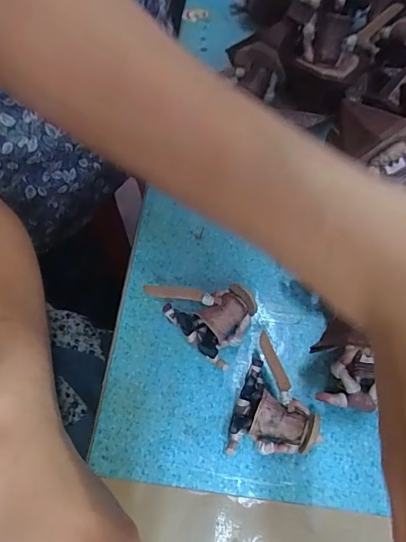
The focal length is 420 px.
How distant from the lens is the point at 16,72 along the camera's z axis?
0.522ft

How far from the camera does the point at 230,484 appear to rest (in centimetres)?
26.5

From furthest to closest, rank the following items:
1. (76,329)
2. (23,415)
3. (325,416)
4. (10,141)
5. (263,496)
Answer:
1. (76,329)
2. (10,141)
3. (325,416)
4. (263,496)
5. (23,415)

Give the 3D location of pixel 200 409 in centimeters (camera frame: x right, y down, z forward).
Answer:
(-0.2, 9.8, 28.9)

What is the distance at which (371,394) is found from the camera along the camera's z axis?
0.888 feet

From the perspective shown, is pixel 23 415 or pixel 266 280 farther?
pixel 266 280

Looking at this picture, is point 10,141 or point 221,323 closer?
point 221,323

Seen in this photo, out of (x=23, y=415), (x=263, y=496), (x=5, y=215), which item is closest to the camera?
(x=23, y=415)

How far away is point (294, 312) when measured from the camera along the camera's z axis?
329 millimetres

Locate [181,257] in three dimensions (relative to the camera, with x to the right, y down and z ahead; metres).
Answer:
(-0.018, -0.010, 0.353)

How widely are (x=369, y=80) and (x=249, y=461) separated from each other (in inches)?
13.55

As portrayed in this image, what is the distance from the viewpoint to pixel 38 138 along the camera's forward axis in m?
0.415

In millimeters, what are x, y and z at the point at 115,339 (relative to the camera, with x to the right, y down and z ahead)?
(-66, 52, 314)

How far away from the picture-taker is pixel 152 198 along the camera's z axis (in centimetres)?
37.5

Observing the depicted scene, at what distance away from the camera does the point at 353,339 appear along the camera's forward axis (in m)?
0.252

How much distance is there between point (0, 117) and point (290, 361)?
0.321 meters

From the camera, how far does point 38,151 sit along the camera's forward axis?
1.395 feet

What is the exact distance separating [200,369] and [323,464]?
4.17 inches

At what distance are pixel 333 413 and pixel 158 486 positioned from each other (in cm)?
13.0

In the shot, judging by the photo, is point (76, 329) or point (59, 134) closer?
point (59, 134)

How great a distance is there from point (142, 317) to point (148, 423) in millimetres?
81

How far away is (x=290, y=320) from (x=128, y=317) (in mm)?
126

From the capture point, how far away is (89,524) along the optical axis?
0.153 meters
